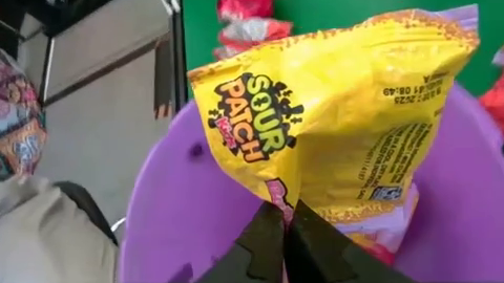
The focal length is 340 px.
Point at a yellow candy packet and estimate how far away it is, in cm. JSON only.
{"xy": [320, 105], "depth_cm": 8.3}
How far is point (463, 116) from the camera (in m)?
0.127
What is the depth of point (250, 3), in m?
0.363
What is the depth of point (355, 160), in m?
0.098
